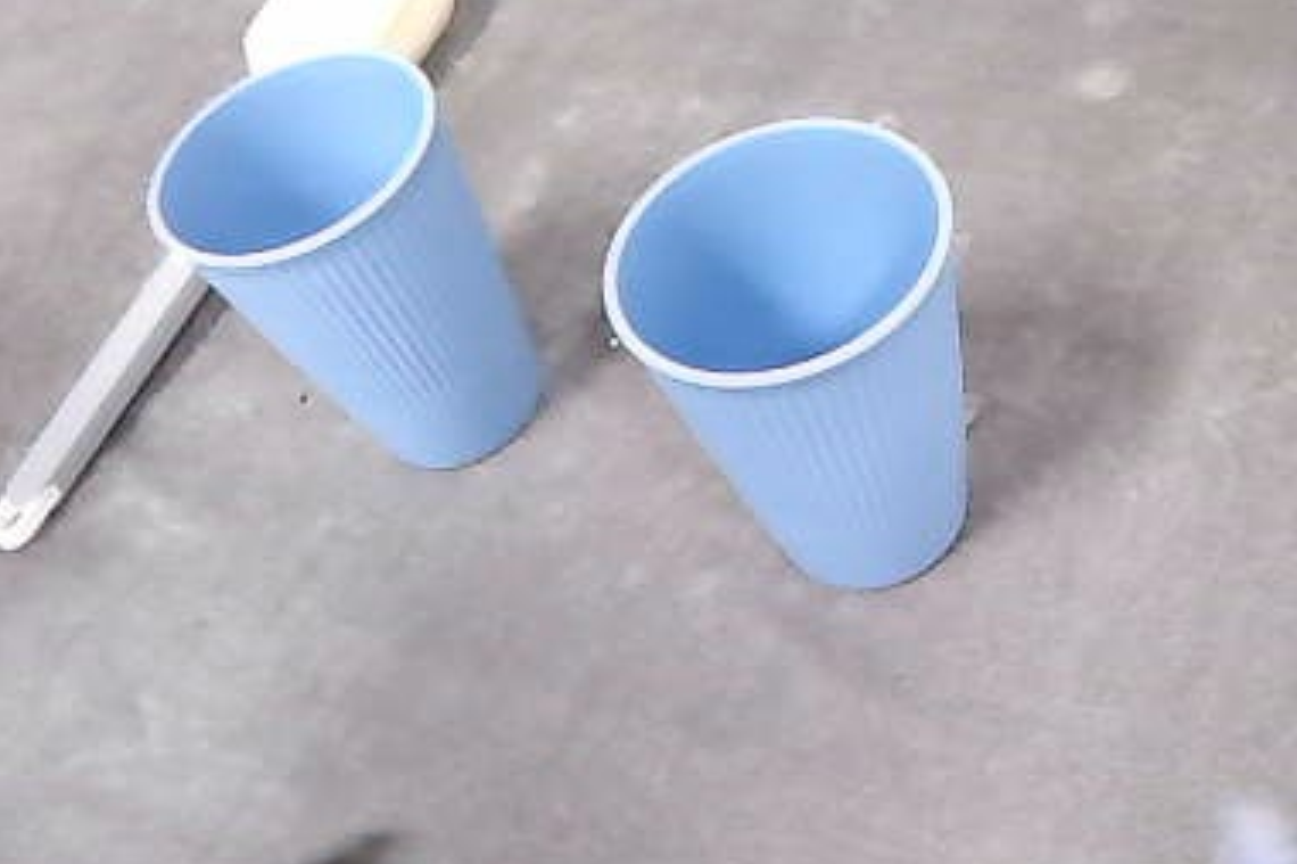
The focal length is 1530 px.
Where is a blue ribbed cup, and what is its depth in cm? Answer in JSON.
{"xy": [312, 192], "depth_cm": 45.7}
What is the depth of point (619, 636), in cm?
43.9
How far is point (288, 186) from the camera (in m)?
0.452
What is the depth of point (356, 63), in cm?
43.2
